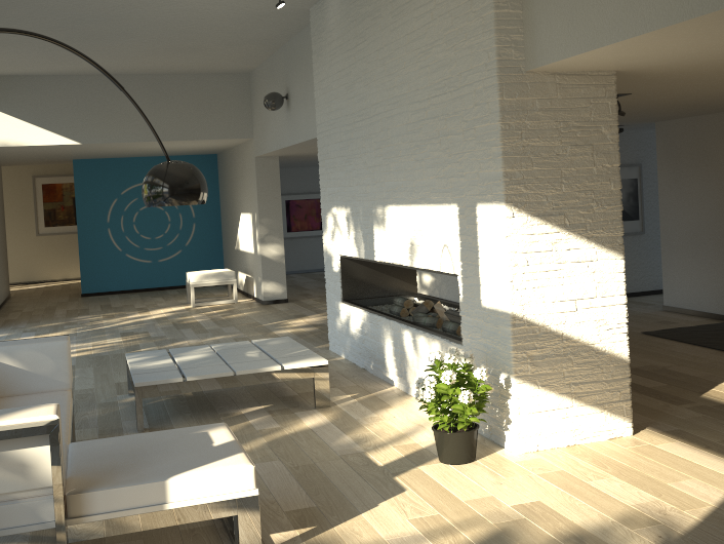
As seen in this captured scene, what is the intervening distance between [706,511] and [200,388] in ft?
10.4

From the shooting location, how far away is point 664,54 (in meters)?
4.22

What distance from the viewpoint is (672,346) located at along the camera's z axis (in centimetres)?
737

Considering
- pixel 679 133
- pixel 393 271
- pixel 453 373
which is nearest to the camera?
pixel 453 373

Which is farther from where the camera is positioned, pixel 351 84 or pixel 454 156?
pixel 351 84

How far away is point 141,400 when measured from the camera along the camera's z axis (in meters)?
5.66

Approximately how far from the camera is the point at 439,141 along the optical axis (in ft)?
17.5

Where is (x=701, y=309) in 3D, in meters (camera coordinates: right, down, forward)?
(3.32, 0.37, 8.79)

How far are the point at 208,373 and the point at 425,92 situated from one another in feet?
7.27

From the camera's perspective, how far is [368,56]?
6493mm

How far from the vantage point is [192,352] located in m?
6.66

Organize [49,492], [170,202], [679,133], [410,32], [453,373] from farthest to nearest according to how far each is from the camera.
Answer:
[679,133]
[410,32]
[453,373]
[170,202]
[49,492]

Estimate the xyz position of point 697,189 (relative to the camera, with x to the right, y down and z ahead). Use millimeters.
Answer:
(3253, -798, 8673)

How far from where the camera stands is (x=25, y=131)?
36.5 feet

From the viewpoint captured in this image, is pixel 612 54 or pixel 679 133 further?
pixel 679 133

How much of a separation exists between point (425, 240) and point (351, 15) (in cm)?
212

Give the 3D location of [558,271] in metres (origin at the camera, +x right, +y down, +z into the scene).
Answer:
(1.02, 0.00, 4.70)

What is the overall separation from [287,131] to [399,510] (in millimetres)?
6562

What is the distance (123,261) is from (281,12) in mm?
7766

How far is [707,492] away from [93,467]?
2570mm

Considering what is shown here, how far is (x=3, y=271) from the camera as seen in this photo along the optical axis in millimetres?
14649

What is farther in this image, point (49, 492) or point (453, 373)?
point (453, 373)

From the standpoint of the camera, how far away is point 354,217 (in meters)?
7.17
